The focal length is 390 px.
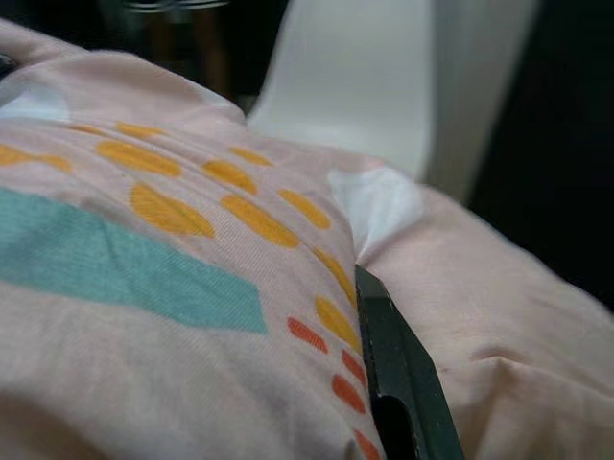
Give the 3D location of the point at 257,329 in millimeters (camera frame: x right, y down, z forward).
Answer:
(-8, 16, 61)

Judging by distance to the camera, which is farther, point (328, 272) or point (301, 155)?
point (301, 155)

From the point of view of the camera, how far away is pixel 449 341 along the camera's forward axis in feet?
0.316

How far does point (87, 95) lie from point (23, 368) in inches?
3.73

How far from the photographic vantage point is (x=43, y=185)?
0.062 m

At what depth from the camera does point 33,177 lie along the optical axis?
63 mm

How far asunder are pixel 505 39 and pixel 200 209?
3.194ft

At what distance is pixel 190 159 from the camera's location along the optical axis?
0.091 metres

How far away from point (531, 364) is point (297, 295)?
0.199 ft

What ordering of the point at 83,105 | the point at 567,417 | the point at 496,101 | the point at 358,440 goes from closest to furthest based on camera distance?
1. the point at 358,440
2. the point at 567,417
3. the point at 83,105
4. the point at 496,101

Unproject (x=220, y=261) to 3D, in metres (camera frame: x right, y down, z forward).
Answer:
(-0.015, 0.006, 0.066)

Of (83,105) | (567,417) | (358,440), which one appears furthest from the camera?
(83,105)

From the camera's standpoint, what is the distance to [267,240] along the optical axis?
0.246ft

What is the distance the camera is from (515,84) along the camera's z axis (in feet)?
2.802

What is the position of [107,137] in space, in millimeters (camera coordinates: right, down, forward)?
(-46, -20, 89)

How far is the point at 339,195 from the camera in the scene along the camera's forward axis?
5.40 inches

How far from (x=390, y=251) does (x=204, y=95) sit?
0.315 feet

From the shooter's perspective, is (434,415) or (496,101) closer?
(434,415)

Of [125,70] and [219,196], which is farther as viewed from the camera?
[125,70]

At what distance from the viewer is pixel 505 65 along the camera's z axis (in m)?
0.846

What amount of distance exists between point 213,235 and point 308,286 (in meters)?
0.020

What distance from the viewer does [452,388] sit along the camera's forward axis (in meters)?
0.084
